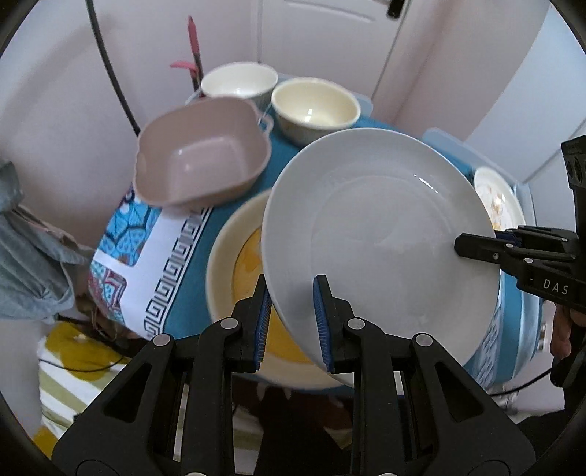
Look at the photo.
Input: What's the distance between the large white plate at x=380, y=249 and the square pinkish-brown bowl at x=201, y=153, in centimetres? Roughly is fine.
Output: 28 centimetres
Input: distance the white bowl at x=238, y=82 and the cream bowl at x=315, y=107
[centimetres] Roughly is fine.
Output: 15 centimetres
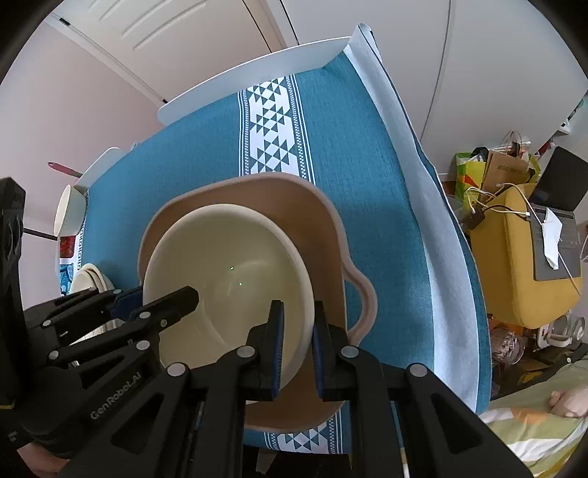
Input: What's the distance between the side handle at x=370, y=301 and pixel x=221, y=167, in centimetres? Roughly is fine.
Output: 19 centimetres
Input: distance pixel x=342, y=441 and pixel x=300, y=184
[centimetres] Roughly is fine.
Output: 20 centimetres
